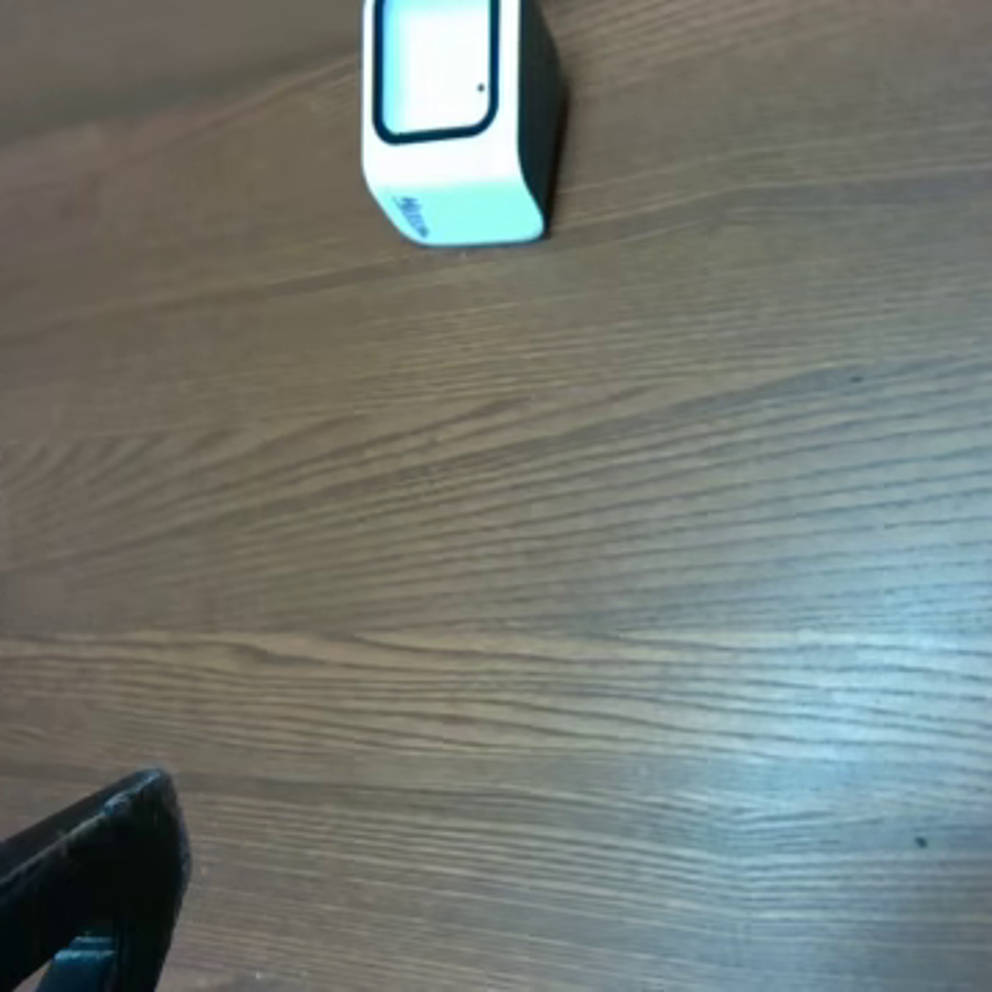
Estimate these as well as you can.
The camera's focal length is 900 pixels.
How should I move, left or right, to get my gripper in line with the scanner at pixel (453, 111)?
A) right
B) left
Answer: B) left
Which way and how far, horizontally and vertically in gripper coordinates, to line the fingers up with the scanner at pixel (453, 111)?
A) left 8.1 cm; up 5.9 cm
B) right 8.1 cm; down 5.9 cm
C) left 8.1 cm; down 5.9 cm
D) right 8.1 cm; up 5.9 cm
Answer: A) left 8.1 cm; up 5.9 cm
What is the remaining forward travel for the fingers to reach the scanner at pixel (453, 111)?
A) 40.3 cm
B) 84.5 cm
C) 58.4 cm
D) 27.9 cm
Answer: A) 40.3 cm
